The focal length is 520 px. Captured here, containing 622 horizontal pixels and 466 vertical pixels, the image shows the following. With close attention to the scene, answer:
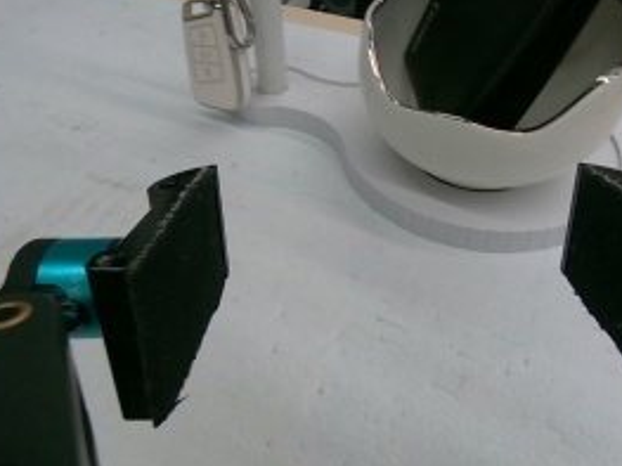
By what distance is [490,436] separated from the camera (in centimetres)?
18.9

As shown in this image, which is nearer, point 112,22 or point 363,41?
point 363,41

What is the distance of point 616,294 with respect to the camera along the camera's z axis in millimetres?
91

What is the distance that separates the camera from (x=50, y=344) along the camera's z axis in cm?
6.5

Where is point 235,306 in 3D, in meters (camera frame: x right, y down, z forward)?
(-0.033, 0.032, 0.231)

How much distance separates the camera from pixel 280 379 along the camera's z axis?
203 millimetres

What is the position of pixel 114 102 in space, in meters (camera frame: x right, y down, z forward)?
(-0.133, -0.089, 0.363)

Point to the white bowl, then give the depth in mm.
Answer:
(497, 138), 214 mm

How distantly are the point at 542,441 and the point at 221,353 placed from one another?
0.425ft

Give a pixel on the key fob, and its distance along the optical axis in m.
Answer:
(214,55), 0.307 m

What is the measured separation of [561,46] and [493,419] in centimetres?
15.0

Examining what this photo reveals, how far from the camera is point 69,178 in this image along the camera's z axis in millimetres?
304

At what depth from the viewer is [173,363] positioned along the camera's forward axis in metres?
0.09

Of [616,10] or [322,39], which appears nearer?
[616,10]

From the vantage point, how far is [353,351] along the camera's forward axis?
21.1 centimetres

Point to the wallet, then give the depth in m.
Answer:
(502,24), 0.211 m

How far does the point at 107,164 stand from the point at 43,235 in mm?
60

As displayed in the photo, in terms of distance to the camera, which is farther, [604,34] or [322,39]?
[322,39]

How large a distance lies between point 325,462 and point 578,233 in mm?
120

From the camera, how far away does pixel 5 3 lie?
506 millimetres
